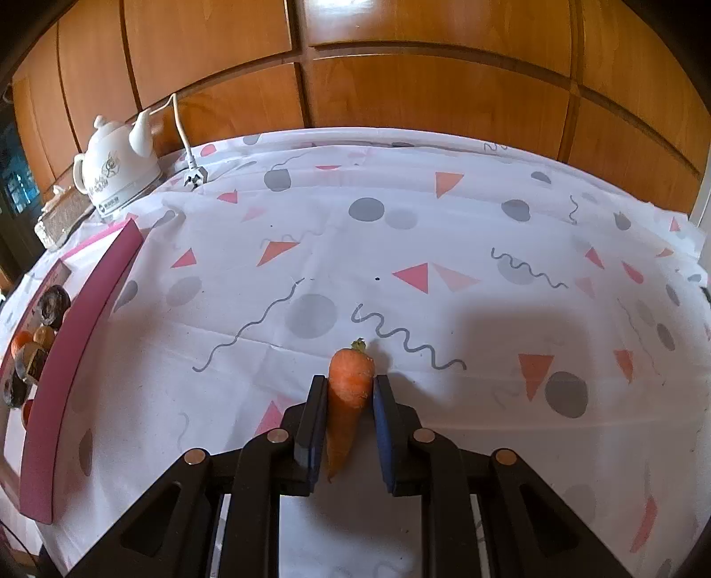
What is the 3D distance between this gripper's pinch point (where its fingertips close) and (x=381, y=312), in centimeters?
4.8

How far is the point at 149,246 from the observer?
0.207 m

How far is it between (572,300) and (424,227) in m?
0.132

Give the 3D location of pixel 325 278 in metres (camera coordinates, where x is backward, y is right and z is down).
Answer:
(-0.179, -0.016, -0.021)

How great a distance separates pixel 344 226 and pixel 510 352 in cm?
15.5

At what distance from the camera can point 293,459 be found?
7.3 centimetres

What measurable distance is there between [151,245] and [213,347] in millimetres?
153

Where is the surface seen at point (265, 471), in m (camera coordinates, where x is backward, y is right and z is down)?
(-0.063, -0.023, 0.044)

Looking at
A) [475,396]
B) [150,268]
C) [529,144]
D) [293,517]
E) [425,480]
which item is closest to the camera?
[425,480]

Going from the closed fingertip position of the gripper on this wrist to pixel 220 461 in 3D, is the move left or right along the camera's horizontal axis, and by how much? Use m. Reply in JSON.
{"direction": "left", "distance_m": 0.041}

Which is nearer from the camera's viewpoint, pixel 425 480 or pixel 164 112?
pixel 425 480

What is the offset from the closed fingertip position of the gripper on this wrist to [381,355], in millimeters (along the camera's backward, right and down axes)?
(-10, 15, -13)

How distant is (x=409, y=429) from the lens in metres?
0.085

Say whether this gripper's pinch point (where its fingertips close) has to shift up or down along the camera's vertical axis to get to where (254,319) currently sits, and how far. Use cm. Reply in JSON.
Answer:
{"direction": "up", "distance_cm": 3.1}

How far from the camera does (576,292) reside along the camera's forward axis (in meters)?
0.155

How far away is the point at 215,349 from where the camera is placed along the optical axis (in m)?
0.144

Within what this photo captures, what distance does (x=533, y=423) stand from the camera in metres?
0.103

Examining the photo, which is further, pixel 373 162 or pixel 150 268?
pixel 373 162

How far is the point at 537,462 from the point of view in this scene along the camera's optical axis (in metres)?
0.091

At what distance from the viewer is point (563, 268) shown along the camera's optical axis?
17.1 cm

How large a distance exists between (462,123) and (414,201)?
0.199 meters

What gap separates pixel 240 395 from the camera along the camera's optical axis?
0.413 feet

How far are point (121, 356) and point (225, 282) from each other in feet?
0.309

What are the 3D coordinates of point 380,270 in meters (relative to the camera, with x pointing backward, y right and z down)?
(-0.181, 0.021, -0.026)

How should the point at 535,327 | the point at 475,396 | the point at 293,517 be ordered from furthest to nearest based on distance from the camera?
the point at 535,327 → the point at 475,396 → the point at 293,517

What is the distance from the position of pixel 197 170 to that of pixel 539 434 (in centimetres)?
43.7
